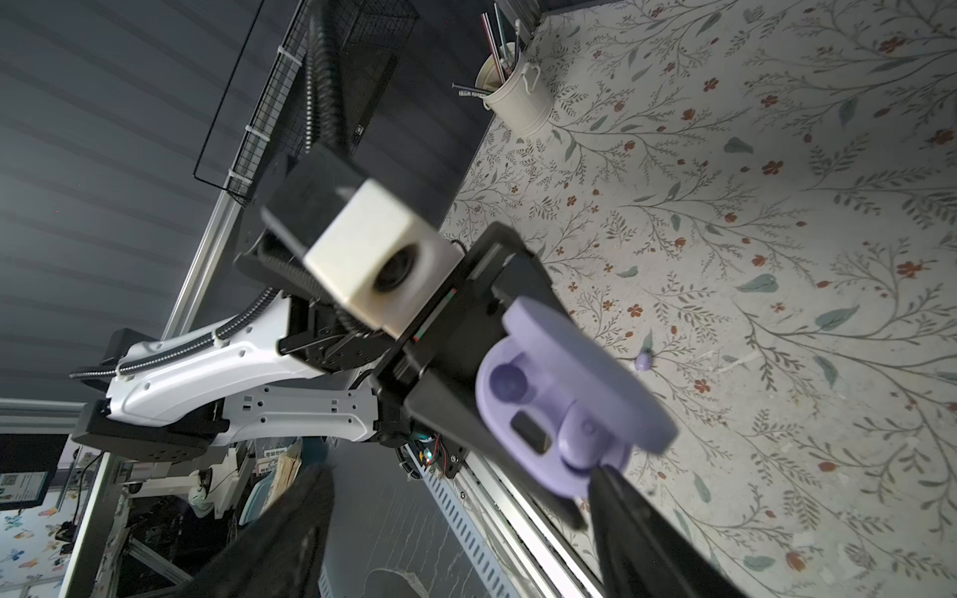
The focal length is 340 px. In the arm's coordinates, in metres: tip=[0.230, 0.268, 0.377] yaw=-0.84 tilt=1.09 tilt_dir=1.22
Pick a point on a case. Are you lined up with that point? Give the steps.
Case: pixel (549, 414)
Where the gripper would land, going straight down: (528, 481)
Gap right in the image ≈ 0.010 m
Gap up in the image ≈ 0.020 m
Image right, in the arm's axes = (cos(yaw), sin(yaw)) = (cos(-0.84), sin(-0.84)) = (0.667, -0.745)
Image up, in the arm's axes = (-sin(yaw), cos(yaw)) = (0.745, 0.667)
Move = gap right · image right + gap up · image up = 0.010 · (0.667, -0.745) + 0.020 · (0.745, 0.667) = (0.022, 0.006) m
Goal = tip + move = (0.230, 0.268) + (0.022, 0.006) = (0.252, 0.274) m
Length of the move = √(0.022² + 0.006²) = 0.023 m
Lined up (within 0.02 m)? 0.023 ≥ 0.02, so no
